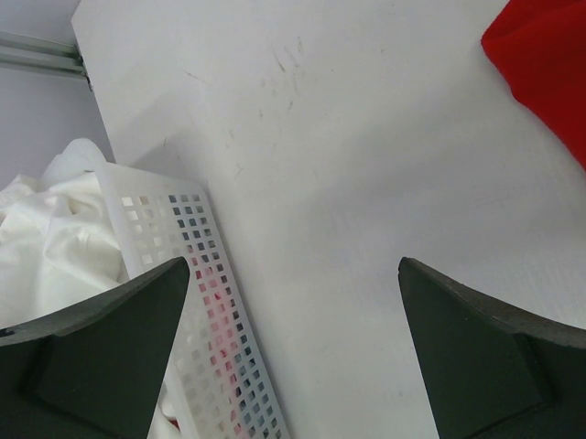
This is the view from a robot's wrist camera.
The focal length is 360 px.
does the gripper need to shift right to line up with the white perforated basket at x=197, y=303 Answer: no
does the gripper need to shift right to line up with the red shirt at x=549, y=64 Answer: yes
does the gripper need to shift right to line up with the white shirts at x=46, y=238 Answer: no
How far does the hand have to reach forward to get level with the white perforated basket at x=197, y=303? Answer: Roughly 4.3 cm ahead of the tips.
